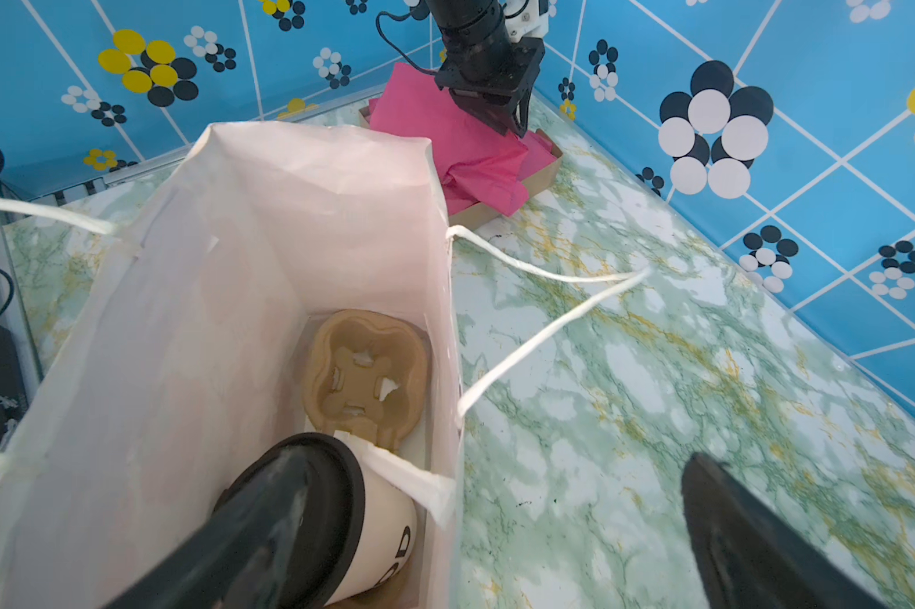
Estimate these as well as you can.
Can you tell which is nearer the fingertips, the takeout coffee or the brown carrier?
the takeout coffee
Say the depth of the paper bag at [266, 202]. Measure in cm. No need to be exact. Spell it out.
twenty-four centimetres
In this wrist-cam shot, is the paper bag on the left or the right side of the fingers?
left
